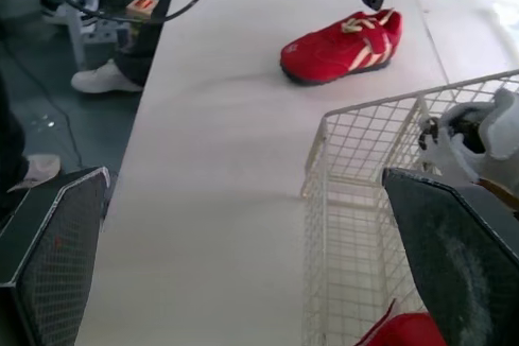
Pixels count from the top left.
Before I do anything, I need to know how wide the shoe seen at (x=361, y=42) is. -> ~66 millimeters.
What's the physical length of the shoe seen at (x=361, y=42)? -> ~153 millimeters.
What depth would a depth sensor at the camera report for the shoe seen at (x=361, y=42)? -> ~488 millimeters.
